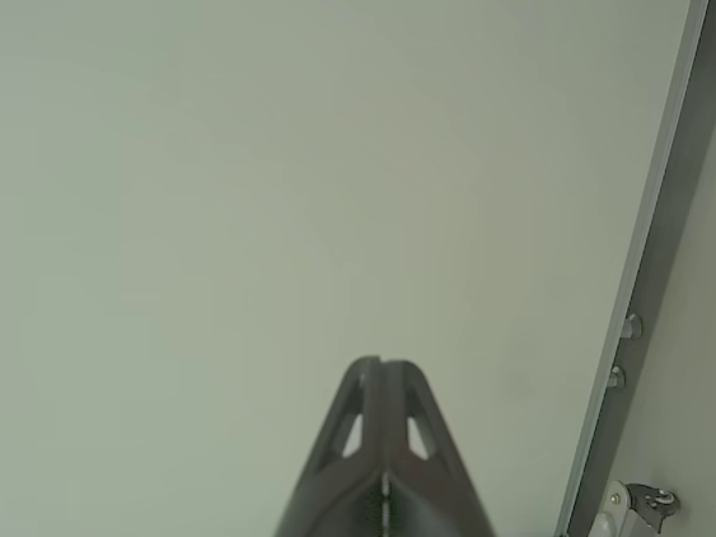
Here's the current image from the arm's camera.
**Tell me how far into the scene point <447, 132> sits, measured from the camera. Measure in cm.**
72.4 cm

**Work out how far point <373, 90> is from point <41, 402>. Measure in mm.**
580 mm

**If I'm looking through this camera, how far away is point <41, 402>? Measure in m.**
0.810 m

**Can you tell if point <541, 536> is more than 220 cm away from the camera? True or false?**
false

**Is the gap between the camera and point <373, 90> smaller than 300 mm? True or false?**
false

